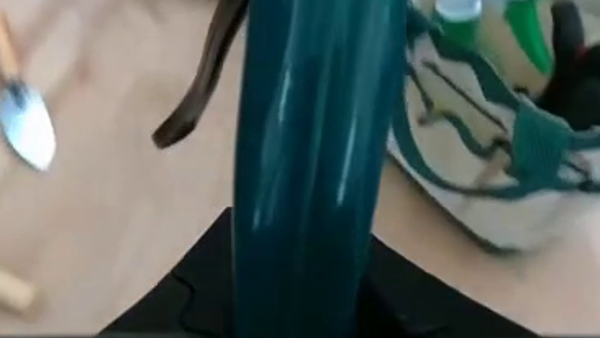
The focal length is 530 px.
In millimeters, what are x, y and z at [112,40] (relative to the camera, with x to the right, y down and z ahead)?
(-170, -117, 457)

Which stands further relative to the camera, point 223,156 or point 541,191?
point 223,156

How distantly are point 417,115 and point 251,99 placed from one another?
0.303 meters

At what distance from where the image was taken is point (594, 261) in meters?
0.424

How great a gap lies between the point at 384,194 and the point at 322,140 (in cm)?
36.2

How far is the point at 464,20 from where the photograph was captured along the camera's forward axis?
33.8 centimetres

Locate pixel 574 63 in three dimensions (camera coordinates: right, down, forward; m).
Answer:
(0.154, -0.061, 0.321)

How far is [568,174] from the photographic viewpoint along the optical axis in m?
0.313

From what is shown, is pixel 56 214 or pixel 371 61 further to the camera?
pixel 56 214

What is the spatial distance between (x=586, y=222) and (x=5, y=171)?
441mm

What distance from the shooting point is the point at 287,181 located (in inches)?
2.46

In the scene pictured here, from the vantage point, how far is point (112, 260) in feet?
1.103

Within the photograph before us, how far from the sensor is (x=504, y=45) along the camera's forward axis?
0.333m

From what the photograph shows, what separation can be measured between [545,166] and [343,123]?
0.269 metres

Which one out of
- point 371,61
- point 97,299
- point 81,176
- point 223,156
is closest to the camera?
point 371,61

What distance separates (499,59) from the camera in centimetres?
33.5

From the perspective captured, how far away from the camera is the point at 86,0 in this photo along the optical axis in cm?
48.2

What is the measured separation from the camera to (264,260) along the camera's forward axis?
0.210 feet

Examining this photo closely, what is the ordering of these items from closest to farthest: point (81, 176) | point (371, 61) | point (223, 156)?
point (371, 61)
point (81, 176)
point (223, 156)

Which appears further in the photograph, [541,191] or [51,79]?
[51,79]

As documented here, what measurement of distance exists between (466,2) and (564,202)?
13.3 centimetres

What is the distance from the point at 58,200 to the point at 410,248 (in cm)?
25.1

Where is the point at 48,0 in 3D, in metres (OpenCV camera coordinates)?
(-0.240, -0.161, 0.471)
